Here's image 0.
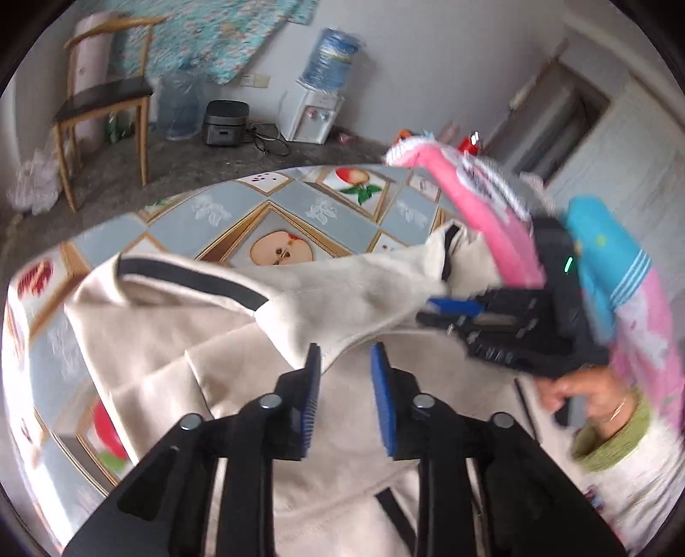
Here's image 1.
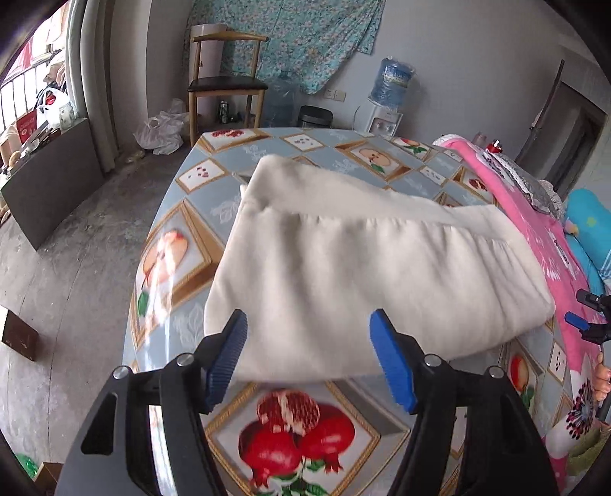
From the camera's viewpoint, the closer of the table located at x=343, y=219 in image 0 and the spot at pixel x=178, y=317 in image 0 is the spot at pixel x=178, y=317 in image 0.
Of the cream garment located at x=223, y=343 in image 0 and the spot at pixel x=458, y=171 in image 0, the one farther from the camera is the spot at pixel x=458, y=171 in image 0.
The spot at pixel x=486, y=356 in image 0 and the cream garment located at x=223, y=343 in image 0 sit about one hundred ninety-two millimetres from each other.
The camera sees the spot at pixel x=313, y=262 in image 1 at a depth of two hundred one millimetres.
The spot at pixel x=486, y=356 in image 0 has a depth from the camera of one hundred sixty-seven millimetres.
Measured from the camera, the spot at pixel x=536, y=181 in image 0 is one thousand twenty-seven millimetres away.
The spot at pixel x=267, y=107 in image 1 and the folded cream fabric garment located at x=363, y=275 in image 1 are one thousand six hundred sixty-three millimetres apart.
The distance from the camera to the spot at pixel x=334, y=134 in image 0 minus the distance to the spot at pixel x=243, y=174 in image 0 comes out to six hundred thirty-three millimetres.
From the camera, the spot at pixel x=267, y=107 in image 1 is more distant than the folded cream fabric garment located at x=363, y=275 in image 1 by one thousand two hundred eighteen millimetres.
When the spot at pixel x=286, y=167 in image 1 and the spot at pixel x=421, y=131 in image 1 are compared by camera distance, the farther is the spot at pixel x=421, y=131 in image 1.
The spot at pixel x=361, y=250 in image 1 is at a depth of two hundred seventeen millimetres.
